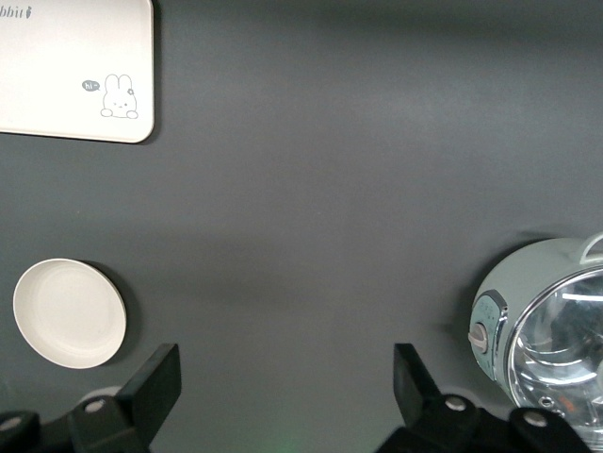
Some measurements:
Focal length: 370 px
> Is it more than 30 inches from the camera to pixel (187, 243)?
(a) No (b) Yes
(a)
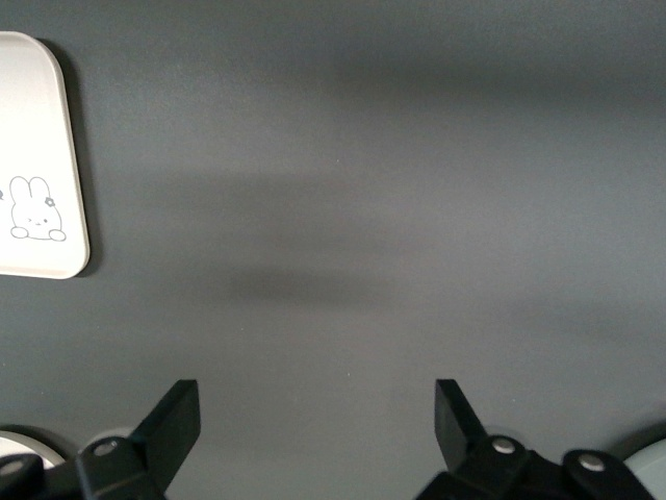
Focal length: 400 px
> Is it more than 40 inches from the camera to pixel (375, 434)?
(a) No (b) Yes
(a)
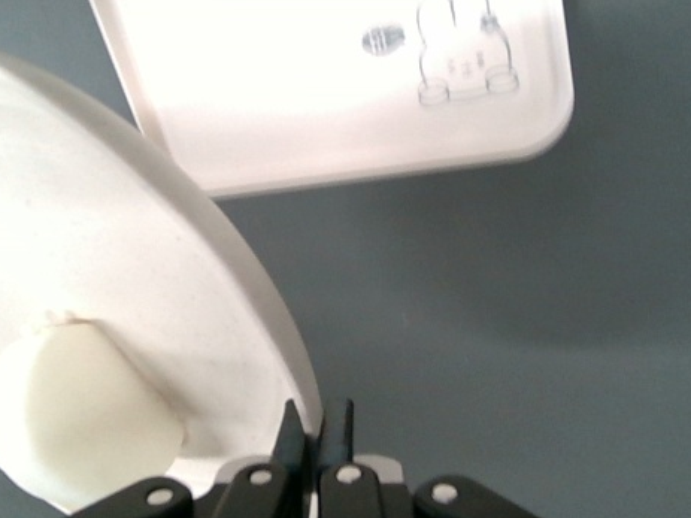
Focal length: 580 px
> Is it more than 8.8 inches from the camera to pixel (526, 270)?
(a) Yes (b) No
(a)
